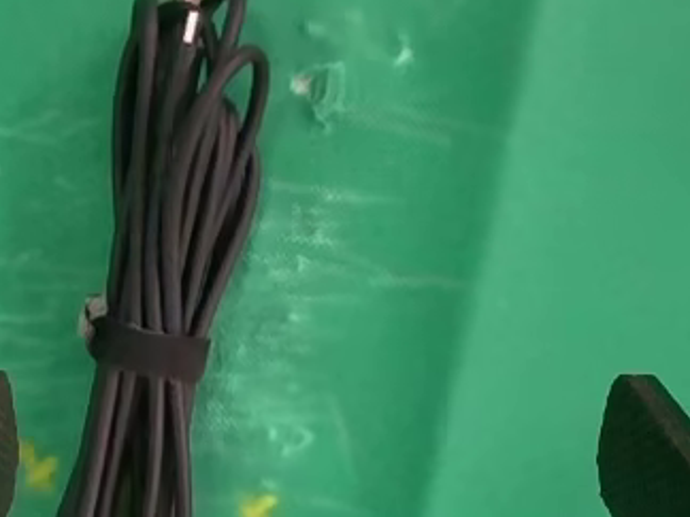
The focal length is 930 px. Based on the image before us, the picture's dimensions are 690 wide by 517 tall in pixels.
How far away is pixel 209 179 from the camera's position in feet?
0.717

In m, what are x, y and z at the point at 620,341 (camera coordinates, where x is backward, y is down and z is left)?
(-0.259, 0.023, -0.074)

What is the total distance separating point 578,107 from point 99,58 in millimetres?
124

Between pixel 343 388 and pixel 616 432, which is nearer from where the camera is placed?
pixel 616 432

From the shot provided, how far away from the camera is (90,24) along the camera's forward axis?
9.39 inches

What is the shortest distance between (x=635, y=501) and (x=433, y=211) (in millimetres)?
117

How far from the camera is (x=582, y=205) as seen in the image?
253 mm

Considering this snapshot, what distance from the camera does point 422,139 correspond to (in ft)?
0.814

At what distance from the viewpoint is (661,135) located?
249 millimetres

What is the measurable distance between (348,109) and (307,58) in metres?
0.017

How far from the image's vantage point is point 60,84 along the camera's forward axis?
24.1 centimetres

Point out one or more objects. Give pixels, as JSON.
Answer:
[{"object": "data cable", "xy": [150, 335]}]

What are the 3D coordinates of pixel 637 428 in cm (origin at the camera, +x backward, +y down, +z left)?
(-15.0, 2.7, -4.6)

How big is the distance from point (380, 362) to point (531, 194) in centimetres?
6.0

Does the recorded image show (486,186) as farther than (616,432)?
Yes

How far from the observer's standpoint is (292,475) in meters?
0.257

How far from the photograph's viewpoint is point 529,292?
25.6 cm
